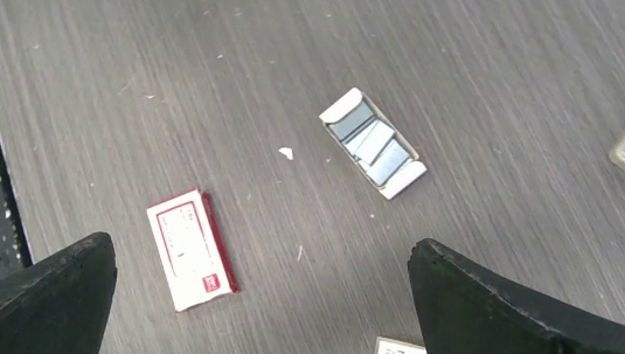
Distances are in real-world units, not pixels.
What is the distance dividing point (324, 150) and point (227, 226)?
80mm

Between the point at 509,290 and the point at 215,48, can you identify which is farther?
the point at 215,48

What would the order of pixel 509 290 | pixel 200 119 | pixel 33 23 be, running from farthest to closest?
1. pixel 33 23
2. pixel 200 119
3. pixel 509 290

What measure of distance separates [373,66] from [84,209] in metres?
0.217

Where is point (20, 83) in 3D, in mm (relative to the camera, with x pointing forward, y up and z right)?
(354, 69, -214)

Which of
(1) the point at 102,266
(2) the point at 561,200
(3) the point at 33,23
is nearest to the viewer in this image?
(1) the point at 102,266

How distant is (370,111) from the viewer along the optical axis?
0.319 metres

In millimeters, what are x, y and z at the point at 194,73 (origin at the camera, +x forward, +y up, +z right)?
(344, 72, -82)

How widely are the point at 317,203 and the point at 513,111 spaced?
134mm

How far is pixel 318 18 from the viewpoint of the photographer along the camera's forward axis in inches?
13.54

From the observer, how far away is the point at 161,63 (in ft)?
1.141

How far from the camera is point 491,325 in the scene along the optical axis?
3.85 inches

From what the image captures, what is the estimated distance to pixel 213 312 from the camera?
1.040 ft

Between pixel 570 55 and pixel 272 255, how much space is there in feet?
0.731

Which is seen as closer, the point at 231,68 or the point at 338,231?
the point at 338,231

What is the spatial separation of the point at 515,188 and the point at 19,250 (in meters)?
0.329

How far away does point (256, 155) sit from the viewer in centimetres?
33.2

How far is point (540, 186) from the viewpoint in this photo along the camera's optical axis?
315 mm

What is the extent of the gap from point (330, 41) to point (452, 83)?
8.4 centimetres

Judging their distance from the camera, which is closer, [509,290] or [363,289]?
[509,290]

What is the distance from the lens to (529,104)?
32.3cm

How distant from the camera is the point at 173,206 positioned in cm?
31.4

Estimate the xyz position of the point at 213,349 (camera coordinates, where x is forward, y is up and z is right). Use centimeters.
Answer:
(31.3, -11.0, -6.3)
